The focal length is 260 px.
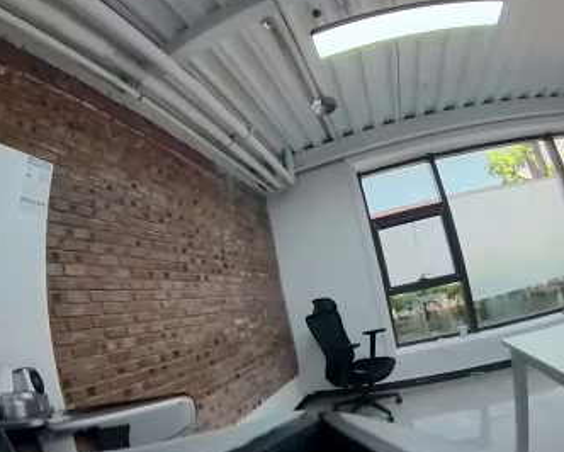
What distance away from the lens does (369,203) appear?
3041 mm

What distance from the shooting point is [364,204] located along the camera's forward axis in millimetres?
2841

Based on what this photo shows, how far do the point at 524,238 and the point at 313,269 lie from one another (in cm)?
252.9

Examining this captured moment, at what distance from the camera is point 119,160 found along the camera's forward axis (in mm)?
1465

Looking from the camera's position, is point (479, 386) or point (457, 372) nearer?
point (479, 386)

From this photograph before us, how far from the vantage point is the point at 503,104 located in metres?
2.259

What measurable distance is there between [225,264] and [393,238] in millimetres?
1920

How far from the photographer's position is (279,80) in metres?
2.103

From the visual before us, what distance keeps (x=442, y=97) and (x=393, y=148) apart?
76.6cm

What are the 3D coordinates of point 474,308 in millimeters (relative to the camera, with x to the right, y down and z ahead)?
(2127, 832, 2237)

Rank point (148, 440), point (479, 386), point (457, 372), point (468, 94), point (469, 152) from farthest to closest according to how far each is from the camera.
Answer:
point (469, 152)
point (468, 94)
point (457, 372)
point (479, 386)
point (148, 440)

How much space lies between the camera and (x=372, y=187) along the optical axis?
3072 millimetres

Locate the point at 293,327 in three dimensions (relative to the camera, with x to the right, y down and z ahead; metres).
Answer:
(0.108, 1.148, 2.772)

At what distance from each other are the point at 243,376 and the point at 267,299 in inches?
33.81

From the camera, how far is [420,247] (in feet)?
8.783

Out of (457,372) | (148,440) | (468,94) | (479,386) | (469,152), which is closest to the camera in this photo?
(148,440)

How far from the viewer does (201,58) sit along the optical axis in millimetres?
1786

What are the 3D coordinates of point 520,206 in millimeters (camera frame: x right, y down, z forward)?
(2750, -386, 2293)

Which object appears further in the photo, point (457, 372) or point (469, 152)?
point (469, 152)

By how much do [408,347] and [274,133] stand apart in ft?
9.031

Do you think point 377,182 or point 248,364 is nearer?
point 248,364

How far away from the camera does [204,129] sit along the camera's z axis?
6.565ft

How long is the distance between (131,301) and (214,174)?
1419 millimetres
